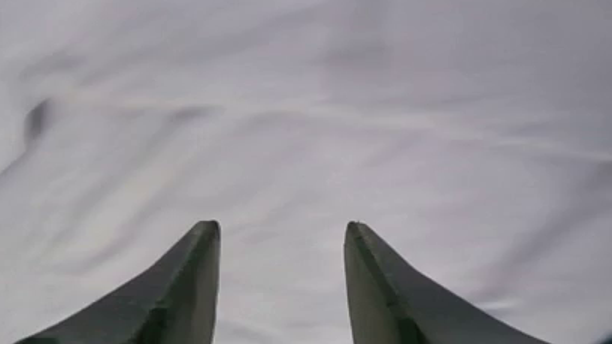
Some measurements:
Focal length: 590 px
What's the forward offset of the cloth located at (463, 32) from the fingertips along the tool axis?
The cloth located at (463, 32) is 9.0 cm ahead.
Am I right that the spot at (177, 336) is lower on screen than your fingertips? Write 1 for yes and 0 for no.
1.
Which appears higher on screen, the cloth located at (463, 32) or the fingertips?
The cloth located at (463, 32) is higher in the picture.
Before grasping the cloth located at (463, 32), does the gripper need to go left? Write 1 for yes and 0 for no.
0
